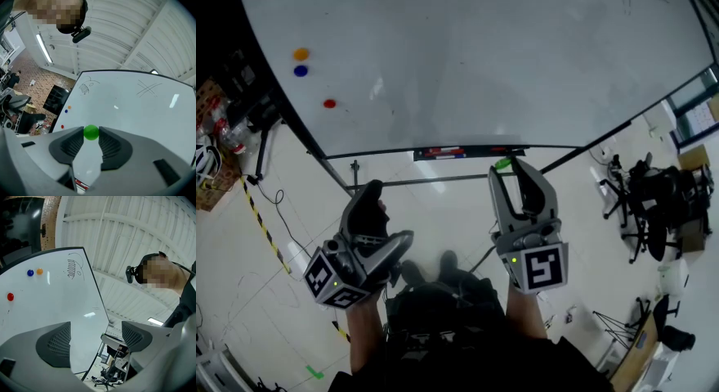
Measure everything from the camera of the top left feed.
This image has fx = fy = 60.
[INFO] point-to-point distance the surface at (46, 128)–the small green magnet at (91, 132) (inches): 80.6
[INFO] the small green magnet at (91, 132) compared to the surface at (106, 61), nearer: small green magnet at (91, 132)
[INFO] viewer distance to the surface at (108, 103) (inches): 13.9
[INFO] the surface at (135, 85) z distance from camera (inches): 13.8
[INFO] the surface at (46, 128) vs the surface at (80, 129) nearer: surface at (80, 129)
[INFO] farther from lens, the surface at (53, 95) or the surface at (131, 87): surface at (53, 95)
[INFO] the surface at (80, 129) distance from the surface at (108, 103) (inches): 10.8
